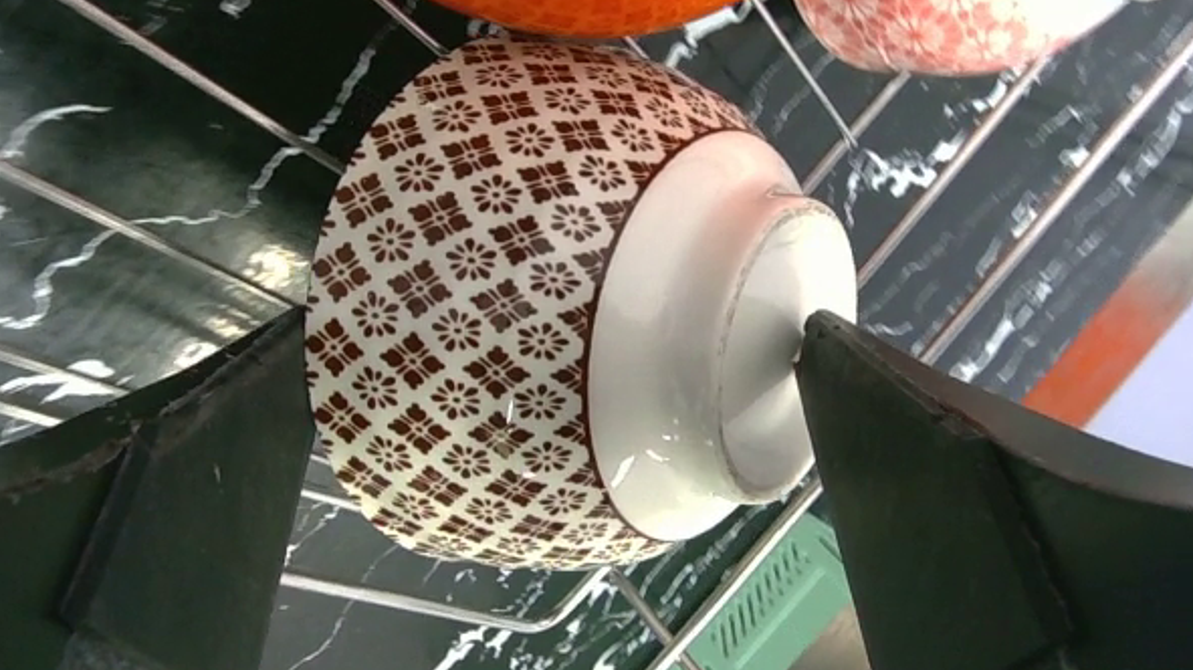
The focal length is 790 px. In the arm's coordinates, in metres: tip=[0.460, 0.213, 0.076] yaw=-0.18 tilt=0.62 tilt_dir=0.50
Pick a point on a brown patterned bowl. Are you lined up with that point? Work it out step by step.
Brown patterned bowl: at (572, 267)
Going straight down, the gripper lands at: (559, 327)
Error right in the image ≈ -0.009 m
Error up in the image ≈ 0.027 m
Image right, in the arm's axes = (cos(yaw), sin(yaw)) = (cos(-0.18), sin(-0.18)) = (0.984, -0.179)
Image up, in the arm's axes = (-sin(yaw), cos(yaw)) = (0.179, 0.984)
Move = error right * image right + error up * image up = -0.009 * (0.984, -0.179) + 0.027 * (0.179, 0.984) = (-0.004, 0.028) m
Target = tip + move = (0.460, 0.213) + (-0.004, 0.028) = (0.456, 0.241) m
Length of the move = sqrt((-0.004)^2 + 0.028^2) = 0.028 m
Lined up (within 0.02 m)? 0.028 >= 0.02, so no
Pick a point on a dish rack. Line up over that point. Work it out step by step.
Dish rack: at (675, 660)
Going straight down, the gripper lands at: (559, 327)
Error right in the image ≈ 0.095 m
Error up in the image ≈ -0.272 m
Image right, in the arm's axes = (cos(yaw), sin(yaw)) = (cos(-0.18), sin(-0.18)) = (0.984, -0.179)
Image up, in the arm's axes = (-sin(yaw), cos(yaw)) = (0.179, 0.984)
Move = error right * image right + error up * image up = 0.095 * (0.984, -0.179) + (-0.272) * (0.179, 0.984) = (0.045, -0.285) m
Target = tip + move = (0.460, 0.213) + (0.045, -0.285) = (0.505, -0.072) m
Length of the move = sqrt(0.045^2 + (-0.285)^2) = 0.289 m
Lined up before the move (within 0.02 m)? 0.289 >= 0.02, so no
